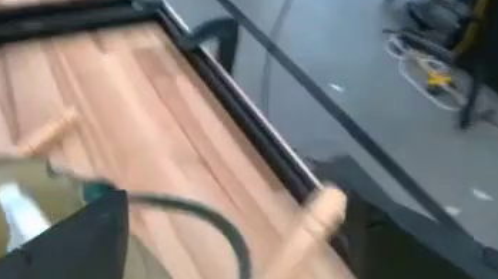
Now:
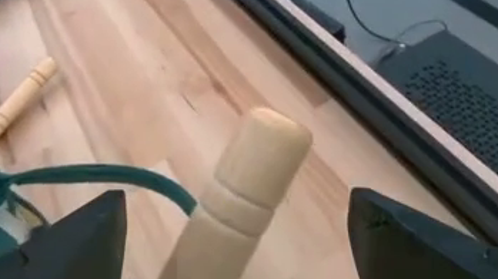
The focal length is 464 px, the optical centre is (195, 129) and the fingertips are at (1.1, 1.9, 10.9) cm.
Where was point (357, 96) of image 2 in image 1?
[304, 190]
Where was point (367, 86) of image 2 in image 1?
[312, 185]
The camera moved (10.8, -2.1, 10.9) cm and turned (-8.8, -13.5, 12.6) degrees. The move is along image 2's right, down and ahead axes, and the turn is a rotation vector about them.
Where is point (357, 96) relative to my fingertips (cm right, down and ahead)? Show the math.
In image 1: (304, 190)
Lens distortion: small
Without the rotation = (304, 190) rotated by (8.8, 13.5, -12.6) degrees = (431, 81)
Disparity in x = 431 - 357 = 74 px
Pixels from centre = 431 - 195 = 236 px
Depth = (focal length × move right - pixels from centre × move ahead) / disparity = (464 × 10.8 - 236 × 10.9) / 74 = (5011.2 - 2572.4) / 74 = 2438.8 / 74 = 33.0 cm
Right of the camera = (x - centre x) × depth / focal length = (357 - 195) × 33.0 / 464 = 11.5 cm
Down from the camera = (y - centre y) × depth / focal length = (96 - 129) × 33.0 / 464 = -2.3 cm
Offset = (right, down, depth) - fingertips = (11.5, -2.3, 33.0) - (1.1, 1.9, 10.9) = (10.4, -4.2, 22.1) cm
Between the fingers? no
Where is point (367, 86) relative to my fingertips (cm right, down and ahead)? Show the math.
In image 1: (312, 185)
Lens distortion: small
Without the rotation = (312, 185) rotated by (8.8, 13.5, -12.6) degrees = (439, 73)
Disparity in x = 439 - 367 = 72 px
Pixels from centre = 439 - 195 = 244 px
Depth = (focal length × move right - pixels from centre × move ahead) / disparity = (464 × 10.8 - 244 × 10.9) / 72 = (5011.2 - 2659.6) / 72 = 2351.6 / 72 = 32.7 cm
Right of the camera = (x - centre x) × depth / focal length = (367 - 195) × 32.7 / 464 = 12.1 cm
Down from the camera = (y - centre y) × depth / focal length = (86 - 129) × 32.7 / 464 = -3.0 cm
Offset = (right, down, depth) - fingertips = (12.1, -3.0, 32.7) - (1.1, 1.9, 10.9) = (11.0, -4.9, 21.8) cm
Between the fingers? no
